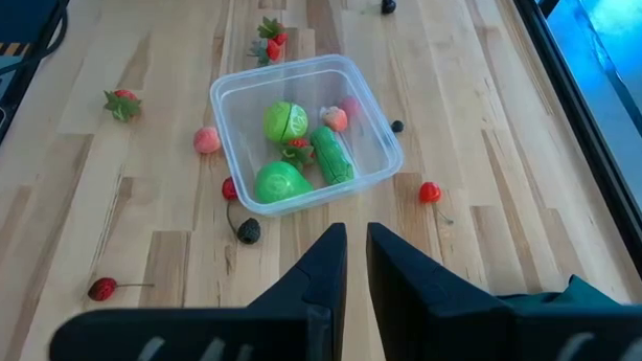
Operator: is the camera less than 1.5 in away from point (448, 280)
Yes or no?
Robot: No.
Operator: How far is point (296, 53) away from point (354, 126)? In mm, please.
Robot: Around 149 mm.
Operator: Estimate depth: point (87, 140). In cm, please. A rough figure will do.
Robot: Around 39 cm.
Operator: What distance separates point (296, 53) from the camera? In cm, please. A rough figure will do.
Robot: Around 49 cm.
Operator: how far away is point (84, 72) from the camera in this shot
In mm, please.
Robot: Around 438 mm.
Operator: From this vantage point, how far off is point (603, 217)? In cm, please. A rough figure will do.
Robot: Around 41 cm.
